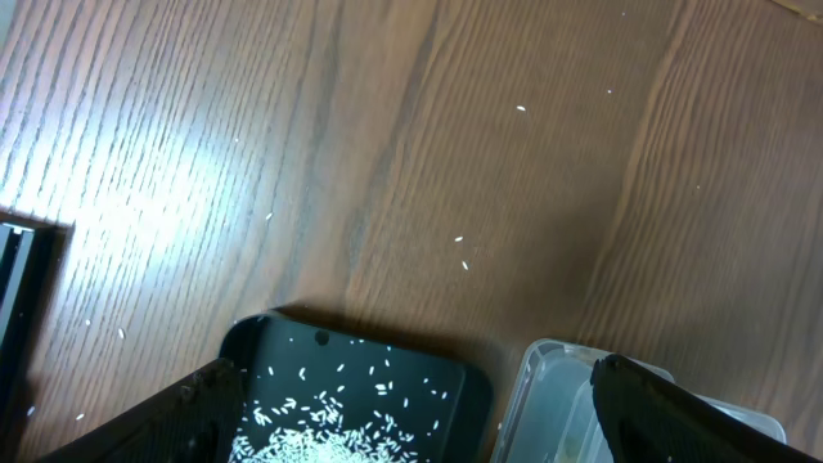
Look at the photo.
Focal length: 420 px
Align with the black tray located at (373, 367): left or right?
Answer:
left
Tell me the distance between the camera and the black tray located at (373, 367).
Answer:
approx. 318 millimetres
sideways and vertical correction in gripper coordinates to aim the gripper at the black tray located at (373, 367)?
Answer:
left: 31 millimetres and down: 160 millimetres
